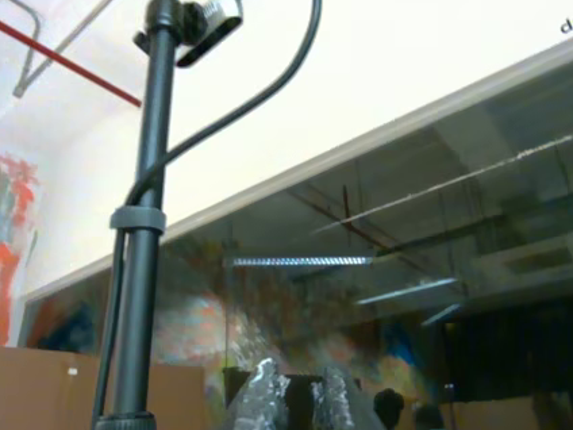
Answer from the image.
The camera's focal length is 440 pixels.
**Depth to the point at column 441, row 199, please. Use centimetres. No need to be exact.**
Approx. 302 cm

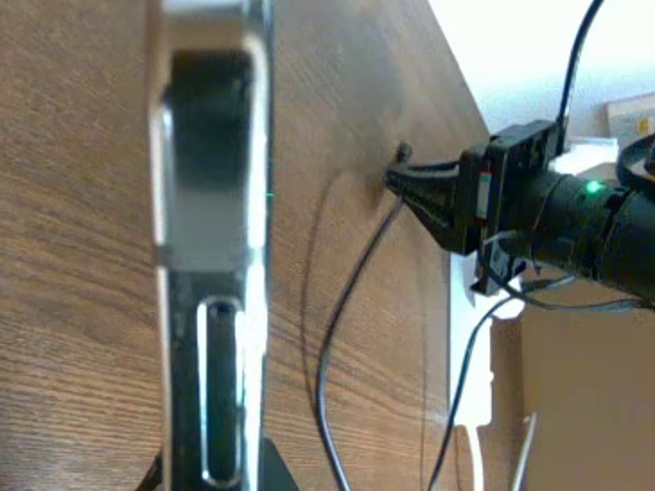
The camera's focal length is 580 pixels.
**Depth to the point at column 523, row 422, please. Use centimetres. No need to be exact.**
Approx. 89 cm

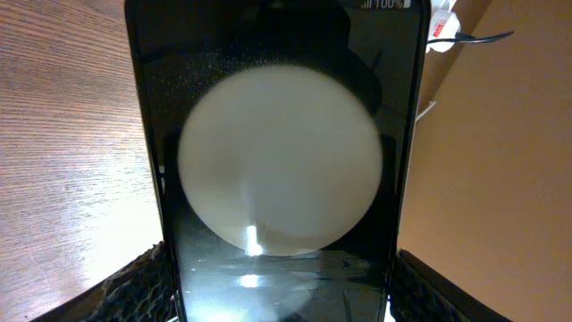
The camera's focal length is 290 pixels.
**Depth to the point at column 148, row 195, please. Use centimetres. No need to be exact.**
Approx. 25 cm

